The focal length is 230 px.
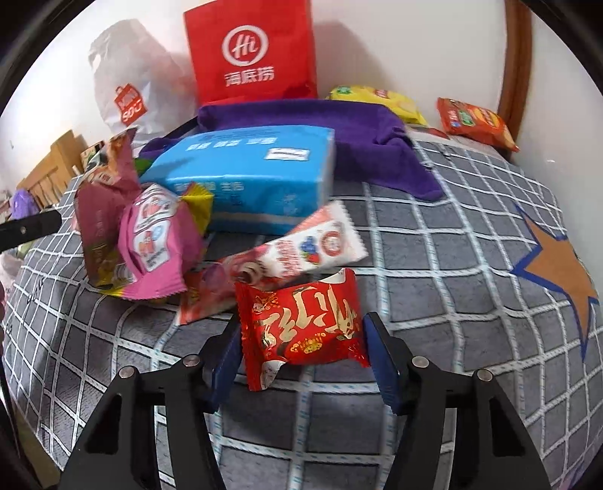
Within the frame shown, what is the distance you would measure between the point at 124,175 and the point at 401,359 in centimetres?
18.7

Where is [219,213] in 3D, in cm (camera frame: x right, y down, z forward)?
(-6.3, -3.1, 15.9)

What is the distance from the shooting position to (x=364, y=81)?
384 millimetres

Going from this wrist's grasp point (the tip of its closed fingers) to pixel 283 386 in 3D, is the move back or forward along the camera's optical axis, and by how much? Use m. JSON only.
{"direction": "back", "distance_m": 0.031}

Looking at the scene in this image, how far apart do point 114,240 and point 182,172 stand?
0.069 m

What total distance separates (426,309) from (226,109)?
443mm

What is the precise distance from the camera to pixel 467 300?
12.4 cm

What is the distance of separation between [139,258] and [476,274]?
0.693 ft

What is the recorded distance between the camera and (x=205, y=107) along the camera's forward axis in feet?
1.128

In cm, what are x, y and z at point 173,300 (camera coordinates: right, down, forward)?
(-8.9, 2.9, 13.6)

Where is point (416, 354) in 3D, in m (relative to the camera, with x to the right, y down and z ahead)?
(0.059, 0.053, 0.107)

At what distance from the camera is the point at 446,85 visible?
1.115 feet

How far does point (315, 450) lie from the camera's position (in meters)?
0.081

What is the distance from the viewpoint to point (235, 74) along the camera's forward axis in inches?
12.26

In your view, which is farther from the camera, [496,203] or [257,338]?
[496,203]

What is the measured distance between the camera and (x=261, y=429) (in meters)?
0.087

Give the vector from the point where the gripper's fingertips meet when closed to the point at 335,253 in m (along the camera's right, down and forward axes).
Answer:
(0.015, -0.038, 0.001)

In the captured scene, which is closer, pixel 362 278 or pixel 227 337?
pixel 227 337

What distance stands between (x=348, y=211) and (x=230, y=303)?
0.379ft

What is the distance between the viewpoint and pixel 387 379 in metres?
0.074

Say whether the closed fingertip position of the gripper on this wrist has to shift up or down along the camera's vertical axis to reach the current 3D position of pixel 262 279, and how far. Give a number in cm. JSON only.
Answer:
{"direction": "up", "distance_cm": 2.4}

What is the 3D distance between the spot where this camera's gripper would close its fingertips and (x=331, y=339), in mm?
36

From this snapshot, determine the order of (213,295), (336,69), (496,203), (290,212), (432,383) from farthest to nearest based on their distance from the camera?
(336,69), (496,203), (290,212), (213,295), (432,383)

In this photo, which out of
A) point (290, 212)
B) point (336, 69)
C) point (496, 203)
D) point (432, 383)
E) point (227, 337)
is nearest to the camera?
point (432, 383)

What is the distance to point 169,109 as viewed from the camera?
0.341 meters

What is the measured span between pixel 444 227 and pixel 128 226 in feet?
0.732
